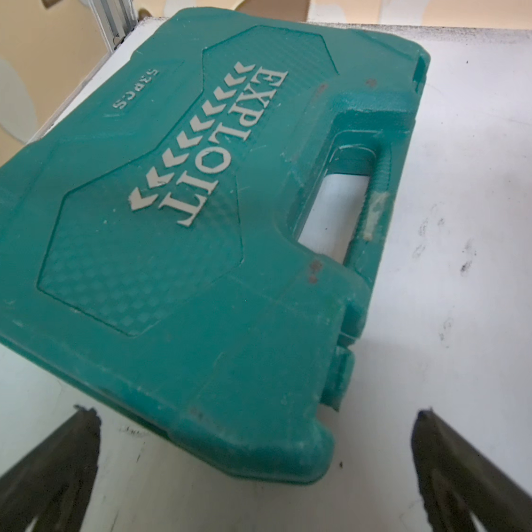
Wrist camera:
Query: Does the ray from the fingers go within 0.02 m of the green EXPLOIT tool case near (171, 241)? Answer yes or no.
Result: no
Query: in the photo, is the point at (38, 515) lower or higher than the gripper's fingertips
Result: lower
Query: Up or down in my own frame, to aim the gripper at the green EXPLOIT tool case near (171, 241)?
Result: up
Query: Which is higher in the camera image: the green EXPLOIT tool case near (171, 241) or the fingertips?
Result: the green EXPLOIT tool case near (171, 241)
